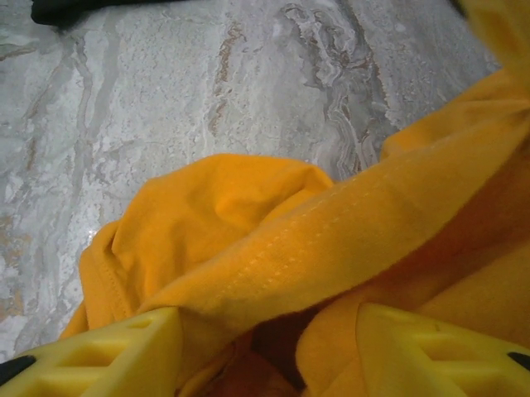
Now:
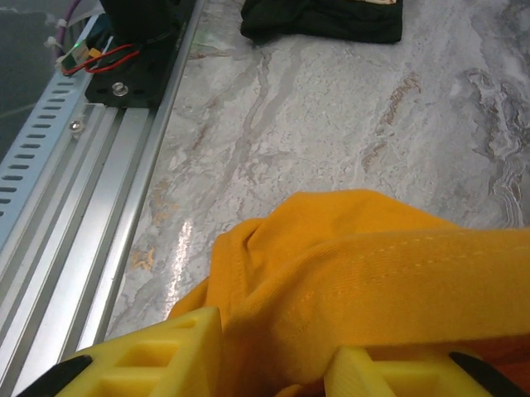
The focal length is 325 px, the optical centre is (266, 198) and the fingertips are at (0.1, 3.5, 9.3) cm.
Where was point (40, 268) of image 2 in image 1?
out of view
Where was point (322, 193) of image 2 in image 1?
[171, 174]
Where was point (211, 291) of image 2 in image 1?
[90, 309]
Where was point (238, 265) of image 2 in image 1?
[108, 275]
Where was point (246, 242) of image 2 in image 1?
[109, 249]
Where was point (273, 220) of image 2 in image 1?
[130, 217]
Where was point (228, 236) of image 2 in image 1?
[89, 250]
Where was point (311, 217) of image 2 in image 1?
[167, 201]
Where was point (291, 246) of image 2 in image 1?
[155, 235]
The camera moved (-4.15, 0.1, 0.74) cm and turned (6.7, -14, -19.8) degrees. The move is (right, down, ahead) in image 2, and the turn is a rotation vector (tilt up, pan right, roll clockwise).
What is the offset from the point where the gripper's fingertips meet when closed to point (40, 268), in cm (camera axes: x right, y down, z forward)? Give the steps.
Match in image 1: out of view, so can't triangulate
Depth by eye: about 22.2 cm
Right of the camera: about -15.7 cm
Down from the camera: about 4.8 cm
Offset = (right, down, depth) - fingertips = (-15.7, 4.8, 22.2) - (0.1, 3.5, 9.3) = (-15.8, 1.3, 12.9) cm
Would the fingertips close on that exact spot? no
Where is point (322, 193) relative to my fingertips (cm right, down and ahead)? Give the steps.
Match in image 1: (171, 174)
Lens distortion: small
Corrected for the turn = (171, 174) rotated by (-6.7, 14, 19.8) degrees = (258, 196)
Parallax in x = 258 - 322 = -64 px
Pixels from centre = 258 - 266 = -8 px
Depth = (focal length * move right - pixels from centre * move ahead) / parallax = (325 * (-4.15) - (-8) * 0.74) / (-64) = (-1348.75 - (-5.92)) / (-64) = -1342.83 / (-64) = 21.0 cm
Right of the camera = (x - centre x) * depth / focal length = (322 - 266) * 21.0 / 325 = 3.6 cm
Down from the camera = (y - centre y) * depth / focal length = (193 - 198) * 21.0 / 325 = -0.3 cm
Offset = (right, down, depth) - fingertips = (3.6, -0.3, 21.0) - (0.1, 3.5, 9.3) = (3.5, -3.8, 11.7) cm
Would the fingertips close on that exact spot? no
